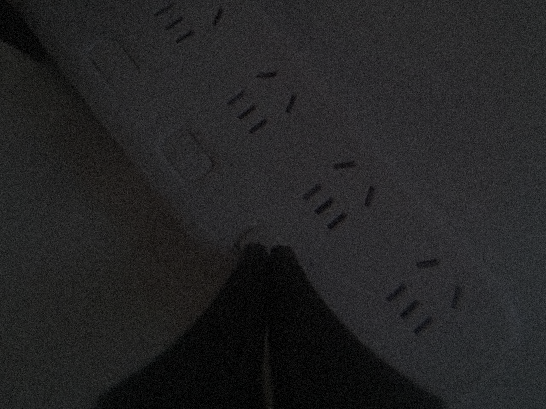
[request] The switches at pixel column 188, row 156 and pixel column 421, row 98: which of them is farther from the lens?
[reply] Pixel column 421, row 98, by depth.
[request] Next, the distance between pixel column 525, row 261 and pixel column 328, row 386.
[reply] I'd say 134 millimeters.
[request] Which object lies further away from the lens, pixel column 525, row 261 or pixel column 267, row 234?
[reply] The farther one is pixel column 525, row 261.
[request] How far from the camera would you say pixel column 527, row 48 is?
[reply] It's 190 millimeters away.
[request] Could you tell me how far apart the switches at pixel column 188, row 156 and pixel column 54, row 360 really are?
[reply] 88 millimeters or so.
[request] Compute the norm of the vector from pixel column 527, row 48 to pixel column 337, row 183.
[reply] About 121 millimeters, straight-line.
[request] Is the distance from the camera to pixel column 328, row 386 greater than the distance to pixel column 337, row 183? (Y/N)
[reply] N
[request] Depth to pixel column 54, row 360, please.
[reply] 151 millimeters.
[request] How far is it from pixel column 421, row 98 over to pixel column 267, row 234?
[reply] About 97 millimeters, straight-line.
